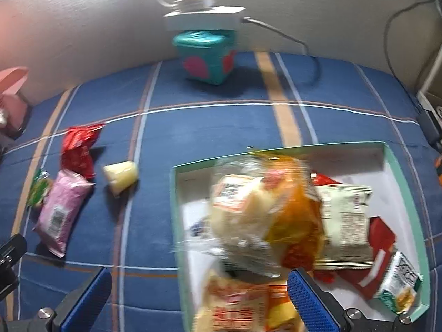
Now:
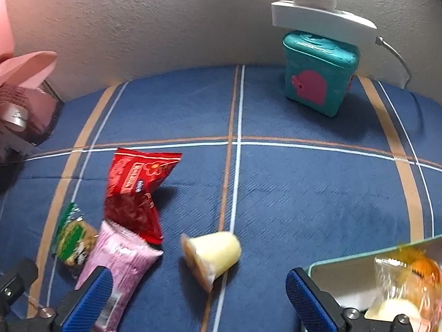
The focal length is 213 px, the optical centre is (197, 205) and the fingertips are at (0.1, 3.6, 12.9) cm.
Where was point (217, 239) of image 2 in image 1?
[120, 165]
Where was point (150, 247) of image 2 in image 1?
[87, 181]
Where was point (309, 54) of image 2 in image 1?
[186, 45]
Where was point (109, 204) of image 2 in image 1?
[62, 159]
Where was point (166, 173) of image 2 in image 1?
[96, 135]
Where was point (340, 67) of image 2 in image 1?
[209, 48]
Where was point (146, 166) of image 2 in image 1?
[84, 132]
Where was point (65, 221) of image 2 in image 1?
[36, 181]
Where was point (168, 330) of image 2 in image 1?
[98, 235]
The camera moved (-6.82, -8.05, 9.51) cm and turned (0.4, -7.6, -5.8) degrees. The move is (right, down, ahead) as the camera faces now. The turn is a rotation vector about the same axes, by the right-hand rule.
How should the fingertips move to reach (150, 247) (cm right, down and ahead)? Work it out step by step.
Match in image 1: (87, 181)
Lens distortion: too large to triangulate
Estimated depth ≈ 18.2 cm
Right of the camera = (x - centre x) * depth / focal length = (150 - 197) * 18.2 / 213 = -4.0 cm
Down from the camera = (y - centre y) * depth / focal length = (247 - 205) * 18.2 / 213 = 3.6 cm
Offset = (right, down, depth) - fingertips = (-4.0, 3.6, 18.2) - (0.1, 3.6, 12.9) = (-4.1, 0.0, 5.3) cm
Between the fingers? no
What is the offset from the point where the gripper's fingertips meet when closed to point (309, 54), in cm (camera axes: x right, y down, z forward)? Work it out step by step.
Match in image 1: (186, 45)
Lens distortion: too large to triangulate
Estimated depth ≈ 14.7 cm
Right of the camera ≈ 10.9 cm
Down from the camera ≈ -14.8 cm
Offset = (right, down, depth) - fingertips = (10.9, -14.8, 14.7) - (0.1, 3.6, 12.9) = (10.8, -18.4, 1.8) cm
Between the fingers? no
